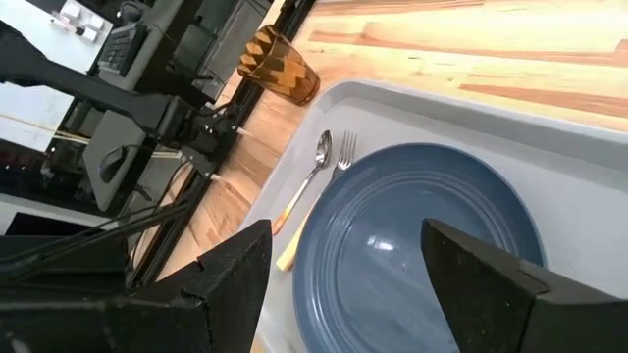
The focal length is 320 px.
Prompt: From the wrist camera's view, on which side of the gripper, left or right, could another object sit while sharing the fork seen at (285, 263)'s side?
Response: Left

Prompt: Suppose the picture is rotated 180 degrees. Which side of the gripper would the fork seen at (285, 263) then be on, left or right?
Response: Right

Prompt: Pulling a blind down over this picture from the top, which disappears first: the spoon seen at (324, 147) or the cup seen at (273, 65)?
Response: The cup

